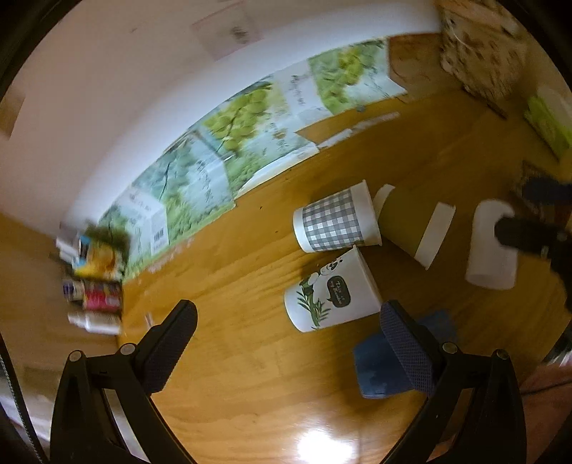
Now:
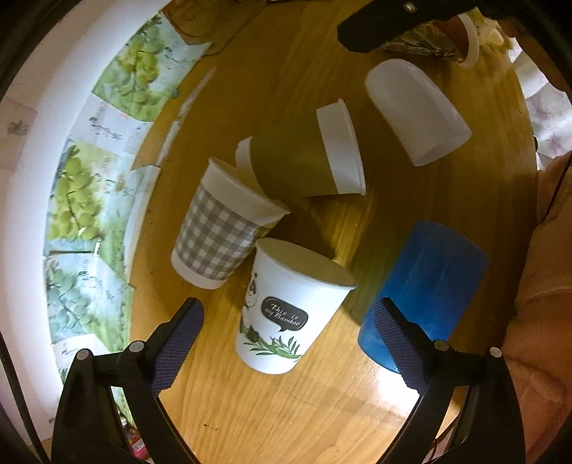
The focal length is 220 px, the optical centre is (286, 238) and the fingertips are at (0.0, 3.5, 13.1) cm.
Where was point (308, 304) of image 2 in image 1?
[356, 297]
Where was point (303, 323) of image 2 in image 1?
[343, 305]
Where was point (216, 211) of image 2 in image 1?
[348, 211]
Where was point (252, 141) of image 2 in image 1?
[392, 191]
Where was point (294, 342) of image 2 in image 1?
[326, 313]
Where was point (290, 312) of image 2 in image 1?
[343, 293]
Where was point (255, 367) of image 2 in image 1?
[288, 311]
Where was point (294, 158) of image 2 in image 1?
[405, 220]
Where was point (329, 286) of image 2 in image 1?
[374, 296]
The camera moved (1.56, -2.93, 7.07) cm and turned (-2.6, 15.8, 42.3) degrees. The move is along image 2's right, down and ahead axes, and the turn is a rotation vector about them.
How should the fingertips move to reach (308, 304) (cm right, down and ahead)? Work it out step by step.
In image 1: (356, 297)
Lens distortion: small
Corrected for the turn = (356, 297) rotated by (2.6, -15.8, -42.3) degrees = (314, 246)
Shift in y = 246 - 304 = -58 px
Pixels from centre = 246 - 238 = 8 px
Depth = (focal length · move down - pixels from centre · move ahead) / shift = (220 · (-2.93) - 8 · 7.07) / (-58) = (-644.6 - 56.56) / (-58) = -701.16 / (-58) = 12.1 cm
Right of the camera ≈ 1.3 cm
Down from the camera ≈ 3.8 cm
From the fingertips = (right, down, depth) - fingertips = (1.3, 3.8, 12.1) - (0.0, 3.5, 13.1) = (1.3, 0.3, -1.0) cm
Between the fingers? yes
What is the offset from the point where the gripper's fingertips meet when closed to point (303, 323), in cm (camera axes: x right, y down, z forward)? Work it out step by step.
In image 1: (343, 305)
Lens distortion: too large to triangulate
Estimated depth ≈ 12.0 cm
Right of the camera ≈ 1.0 cm
Down from the camera ≈ 5.0 cm
From the fingertips = (right, down, depth) - fingertips = (1.0, 5.0, 12.0) - (0.0, 3.5, 13.1) = (1.0, 1.5, -1.1) cm
Between the fingers? maybe
